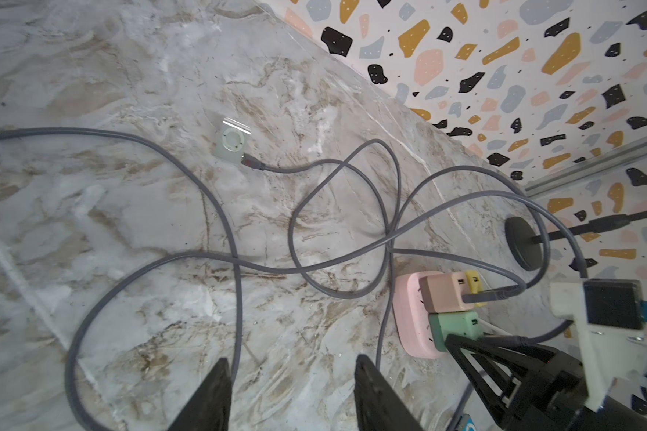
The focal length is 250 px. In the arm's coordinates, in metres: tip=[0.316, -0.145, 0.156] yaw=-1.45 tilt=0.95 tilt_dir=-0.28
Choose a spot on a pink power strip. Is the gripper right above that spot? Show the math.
Pink power strip: at (410, 309)
Going straight down, the gripper lands at: (212, 350)
Gap right in the image ≈ 0.226 m
Gap up in the image ≈ 0.037 m
Image right, in the arm's axes = (cos(yaw), sin(yaw)) = (cos(-1.45), sin(-1.45)) = (0.121, -0.993)
Image up, in the arm's axes = (-sin(yaw), cos(yaw)) = (0.993, 0.121)
Move = gap right * image right + gap up * image up = 0.226 * (0.121, -0.993) + 0.037 * (0.993, 0.121) = (0.064, -0.220) m
Goal = tip + move = (0.316, -0.145) + (0.064, -0.220) = (0.380, -0.365) m
Distance to move = sqrt(0.064^2 + (-0.220)^2) = 0.229 m
Lined up (within 0.02 m)? 0.229 >= 0.02, so no
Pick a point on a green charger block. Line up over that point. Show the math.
Green charger block: at (459, 323)
Going straight down, the gripper lands at: (212, 350)
Gap right in the image ≈ 0.250 m
Gap up in the image ≈ 0.021 m
Image right, in the arm's axes = (cos(yaw), sin(yaw)) = (cos(-1.45), sin(-1.45)) = (0.121, -0.993)
Image up, in the arm's axes = (-sin(yaw), cos(yaw)) = (0.993, 0.121)
Move = gap right * image right + gap up * image up = 0.250 * (0.121, -0.993) + 0.021 * (0.993, 0.121) = (0.051, -0.246) m
Goal = tip + move = (0.316, -0.145) + (0.051, -0.246) = (0.367, -0.391) m
Distance to move = sqrt(0.051^2 + (-0.246)^2) = 0.251 m
Already lined up (within 0.02 m)? 0.251 >= 0.02, so no
